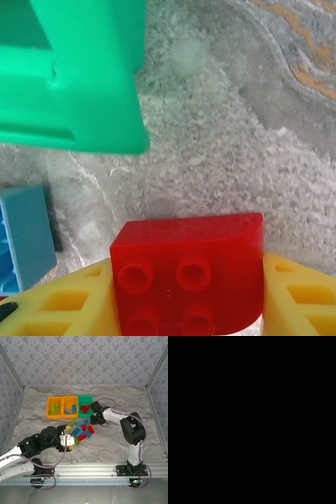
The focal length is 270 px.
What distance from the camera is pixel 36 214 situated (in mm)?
99

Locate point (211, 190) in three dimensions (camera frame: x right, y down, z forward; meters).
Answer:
(0.015, 0.008, 0.095)

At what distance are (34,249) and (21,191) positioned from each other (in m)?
0.020

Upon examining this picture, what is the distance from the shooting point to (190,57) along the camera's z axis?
3.52 inches

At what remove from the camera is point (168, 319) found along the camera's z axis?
81 mm

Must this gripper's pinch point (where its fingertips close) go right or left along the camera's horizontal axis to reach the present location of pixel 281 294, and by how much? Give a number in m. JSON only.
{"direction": "right", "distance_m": 0.020}

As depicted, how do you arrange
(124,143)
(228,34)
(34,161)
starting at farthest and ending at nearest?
(34,161) → (228,34) → (124,143)

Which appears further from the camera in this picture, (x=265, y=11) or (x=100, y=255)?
(x=100, y=255)

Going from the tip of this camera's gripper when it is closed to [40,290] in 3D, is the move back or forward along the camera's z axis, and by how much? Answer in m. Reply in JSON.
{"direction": "back", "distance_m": 0.022}

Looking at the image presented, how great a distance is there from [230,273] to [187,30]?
0.252ft

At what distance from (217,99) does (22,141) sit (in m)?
0.058

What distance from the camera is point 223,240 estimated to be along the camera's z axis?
0.252 feet

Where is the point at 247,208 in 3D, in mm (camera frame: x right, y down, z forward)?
(28, 14, 94)

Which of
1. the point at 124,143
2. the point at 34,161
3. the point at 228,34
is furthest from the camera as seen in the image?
the point at 34,161

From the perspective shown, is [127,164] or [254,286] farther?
[127,164]

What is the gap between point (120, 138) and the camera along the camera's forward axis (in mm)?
62

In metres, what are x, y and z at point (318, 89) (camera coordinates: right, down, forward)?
(0.048, -0.025, 0.083)

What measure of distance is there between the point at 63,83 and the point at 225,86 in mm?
55

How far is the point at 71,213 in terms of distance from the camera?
10.7cm

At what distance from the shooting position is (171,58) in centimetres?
9.1

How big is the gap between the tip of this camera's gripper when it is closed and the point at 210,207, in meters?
0.023

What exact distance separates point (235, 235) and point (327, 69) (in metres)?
0.059

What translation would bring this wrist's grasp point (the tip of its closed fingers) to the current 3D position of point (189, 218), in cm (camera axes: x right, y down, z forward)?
(0.1, -1.8, 0.2)

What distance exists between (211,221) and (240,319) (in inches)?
1.21

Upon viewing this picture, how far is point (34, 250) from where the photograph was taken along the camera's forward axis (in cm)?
9.6

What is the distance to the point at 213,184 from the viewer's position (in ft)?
0.311

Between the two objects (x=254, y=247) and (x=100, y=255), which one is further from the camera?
(x=100, y=255)
